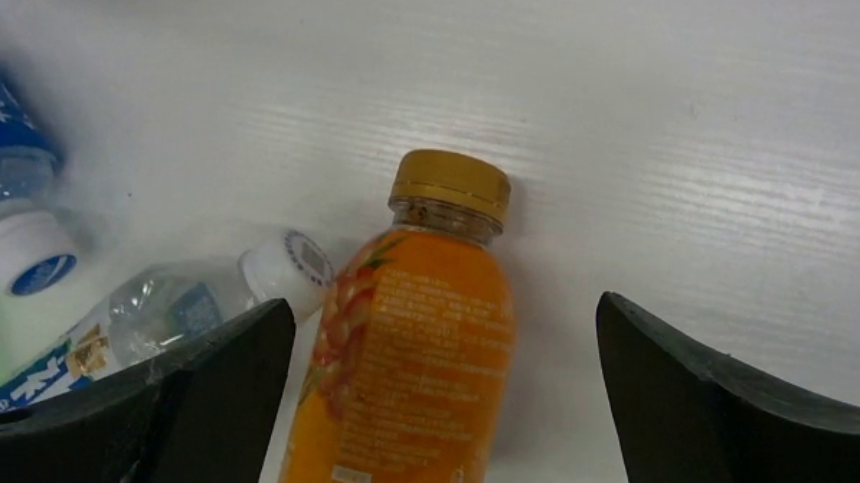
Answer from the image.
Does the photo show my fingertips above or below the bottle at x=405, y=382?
above
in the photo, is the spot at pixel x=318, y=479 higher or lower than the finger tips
lower
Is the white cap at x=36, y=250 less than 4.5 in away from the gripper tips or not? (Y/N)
N
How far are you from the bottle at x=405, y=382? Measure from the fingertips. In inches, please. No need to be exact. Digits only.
1
